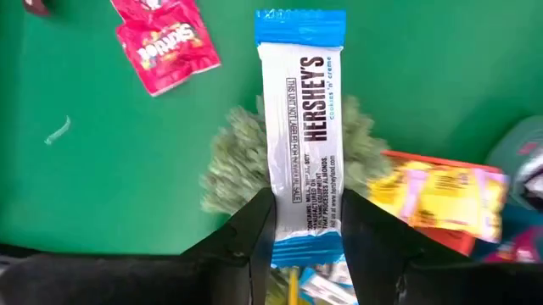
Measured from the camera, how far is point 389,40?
0.294 m

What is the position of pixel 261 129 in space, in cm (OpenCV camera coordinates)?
(-0.9, -2.0, 21.0)

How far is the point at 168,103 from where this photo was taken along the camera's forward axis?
29.9 centimetres

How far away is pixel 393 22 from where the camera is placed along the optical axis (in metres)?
0.289

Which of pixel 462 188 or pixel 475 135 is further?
pixel 475 135

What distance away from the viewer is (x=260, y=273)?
75 millimetres

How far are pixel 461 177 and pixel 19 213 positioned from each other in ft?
1.642

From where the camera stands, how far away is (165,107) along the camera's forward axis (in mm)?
300

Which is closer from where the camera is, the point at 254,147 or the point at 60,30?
the point at 254,147

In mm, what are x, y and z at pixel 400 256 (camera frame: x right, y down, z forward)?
(27, 21, 58)

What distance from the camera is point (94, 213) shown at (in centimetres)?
33.1

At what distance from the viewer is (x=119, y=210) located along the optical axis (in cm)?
33.2

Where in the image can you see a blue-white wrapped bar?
(303, 136)

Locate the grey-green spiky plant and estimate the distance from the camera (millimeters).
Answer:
(233, 165), 204 millimeters

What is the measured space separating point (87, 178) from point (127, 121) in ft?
0.283

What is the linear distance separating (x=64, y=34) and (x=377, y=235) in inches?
13.54

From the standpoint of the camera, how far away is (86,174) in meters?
0.317

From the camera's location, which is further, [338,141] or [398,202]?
[398,202]

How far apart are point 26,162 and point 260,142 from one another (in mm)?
290
